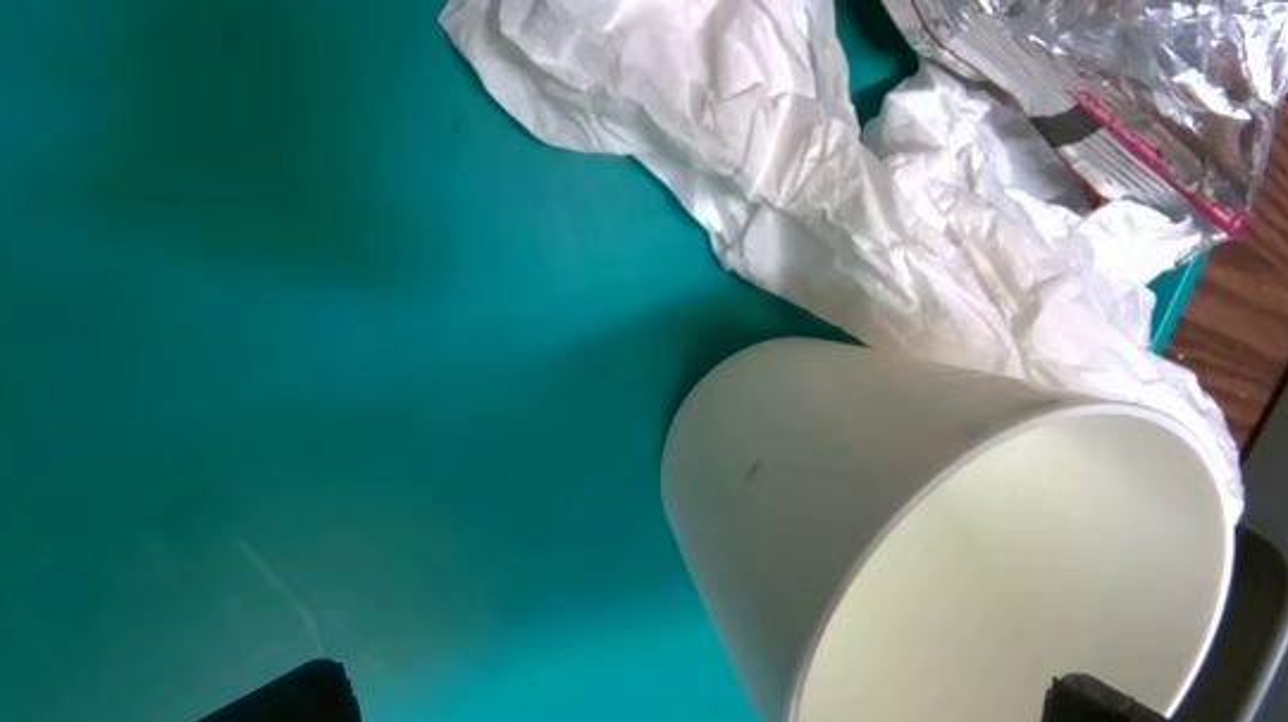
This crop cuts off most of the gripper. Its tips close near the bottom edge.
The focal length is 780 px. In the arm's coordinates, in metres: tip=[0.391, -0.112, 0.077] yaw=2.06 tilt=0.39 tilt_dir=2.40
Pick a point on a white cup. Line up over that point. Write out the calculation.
White cup: at (950, 525)
Where the gripper would land: (561, 475)
Gap right in the image ≈ 0.071 m
Gap up in the image ≈ -0.006 m
Image right, in the arm's axes = (cos(yaw), sin(yaw)) = (cos(2.06), sin(2.06)) = (-0.470, 0.883)
Image up, in the arm's axes = (-sin(yaw), cos(yaw)) = (-0.883, -0.470)
Move = gap right · image right + gap up · image up = 0.071 · (-0.470, 0.883) + (-0.006) · (-0.883, -0.470) = (-0.028, 0.066) m
New position = tip + move = (0.391, -0.112) + (-0.028, 0.066) = (0.363, -0.046) m
Length of the move = √((-0.028)² + 0.066²) = 0.072 m
Lined up to begin with (within 0.02 m)? 0.072 ≥ 0.02, so no
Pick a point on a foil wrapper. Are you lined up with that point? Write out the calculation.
Foil wrapper: at (1146, 82)
Where the gripper would land: (561, 475)
Gap right in the image ≈ 0.110 m
Gap up in the image ≈ 0.079 m
Image right, in the arm's axes = (cos(yaw), sin(yaw)) = (cos(2.06), sin(2.06)) = (-0.470, 0.883)
Image up, in the arm's axes = (-sin(yaw), cos(yaw)) = (-0.883, -0.470)
Move = gap right · image right + gap up · image up = 0.110 · (-0.470, 0.883) + 0.079 · (-0.883, -0.470) = (-0.121, 0.060) m
New position = tip + move = (0.391, -0.112) + (-0.121, 0.060) = (0.270, -0.052) m
Length of the move = √((-0.121)² + 0.060²) = 0.135 m
Lined up (within 0.02 m)? 0.135 ≥ 0.02, so no
